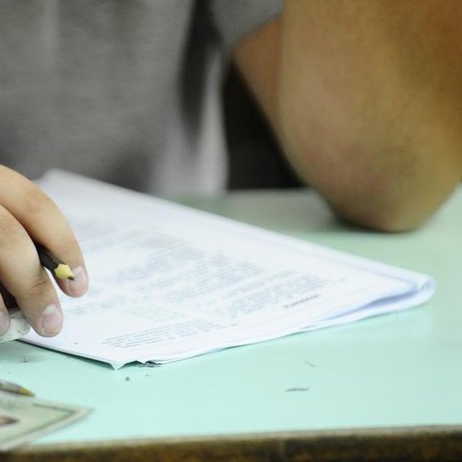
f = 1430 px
shallower of the spot at pixel (226, 232) and the spot at pixel (289, 122): spot at pixel (226, 232)
nearest to cam (the spot at pixel (62, 344)|the spot at pixel (175, 241)): spot at pixel (62, 344)
camera-to-exam booklet distance (cm): 88.0
